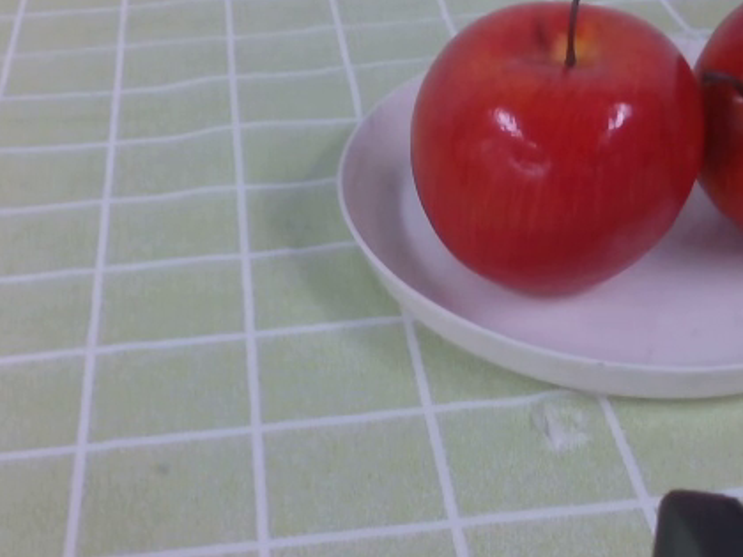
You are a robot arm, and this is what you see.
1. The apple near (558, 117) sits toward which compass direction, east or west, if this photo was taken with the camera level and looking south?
west
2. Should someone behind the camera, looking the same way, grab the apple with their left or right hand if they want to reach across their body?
left
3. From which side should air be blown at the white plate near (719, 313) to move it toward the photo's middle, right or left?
right
